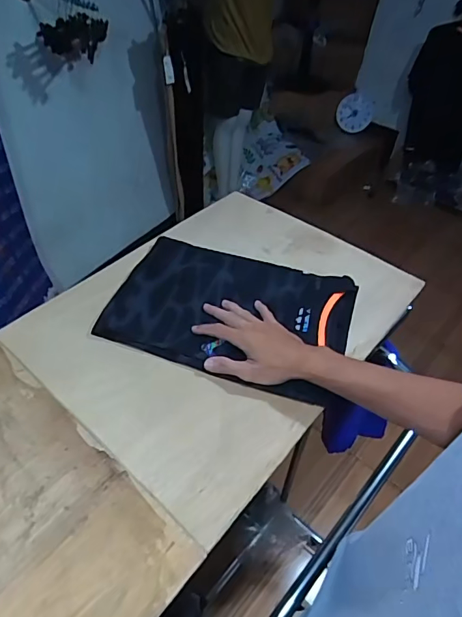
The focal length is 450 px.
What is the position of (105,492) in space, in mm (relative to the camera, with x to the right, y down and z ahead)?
(-137, 201, 489)

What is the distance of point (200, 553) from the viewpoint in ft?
1.487

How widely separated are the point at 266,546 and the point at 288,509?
0.435 feet

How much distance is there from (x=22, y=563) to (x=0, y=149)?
4.853 feet

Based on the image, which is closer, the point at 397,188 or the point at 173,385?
the point at 173,385

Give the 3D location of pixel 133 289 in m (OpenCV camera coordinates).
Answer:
(-0.147, -0.028, 0.688)

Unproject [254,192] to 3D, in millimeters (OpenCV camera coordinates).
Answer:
(138, -673, 2677)

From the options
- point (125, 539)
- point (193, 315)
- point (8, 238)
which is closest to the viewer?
point (125, 539)

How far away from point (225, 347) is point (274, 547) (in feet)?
3.297

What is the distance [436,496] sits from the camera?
266mm

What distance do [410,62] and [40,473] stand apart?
2.662m

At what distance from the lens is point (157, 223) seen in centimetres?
243.0

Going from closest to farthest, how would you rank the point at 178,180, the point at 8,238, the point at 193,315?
1. the point at 193,315
2. the point at 8,238
3. the point at 178,180

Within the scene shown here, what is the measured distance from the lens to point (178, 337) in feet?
2.122

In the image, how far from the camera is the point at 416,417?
51.4cm

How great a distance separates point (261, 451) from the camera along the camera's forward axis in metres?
0.541

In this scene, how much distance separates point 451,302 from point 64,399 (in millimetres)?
2119

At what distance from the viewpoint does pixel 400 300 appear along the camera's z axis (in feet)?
2.388

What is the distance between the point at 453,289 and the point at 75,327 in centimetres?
212.0

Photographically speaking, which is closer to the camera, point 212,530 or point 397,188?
point 212,530

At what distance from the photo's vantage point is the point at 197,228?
813mm

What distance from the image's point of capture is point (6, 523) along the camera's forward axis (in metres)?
0.461

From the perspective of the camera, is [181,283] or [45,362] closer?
[45,362]
